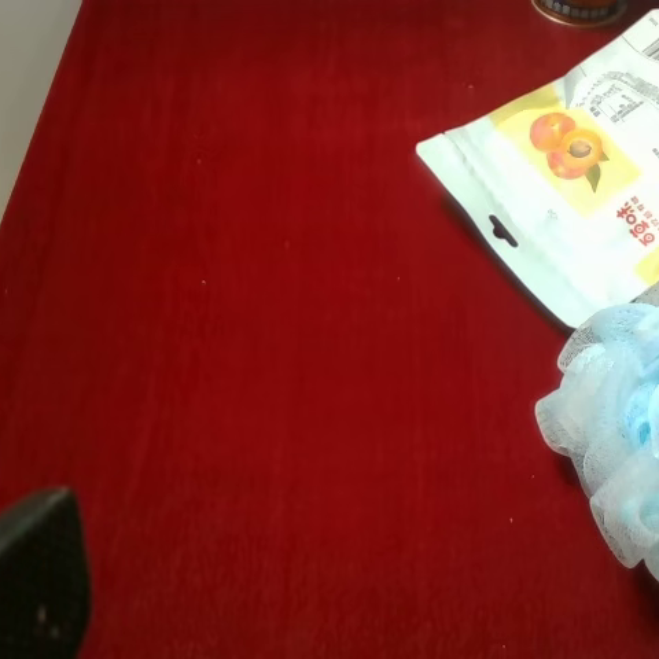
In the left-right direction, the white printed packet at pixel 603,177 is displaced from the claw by 10.6cm right.
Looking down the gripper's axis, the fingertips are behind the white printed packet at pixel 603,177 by 34.6cm.
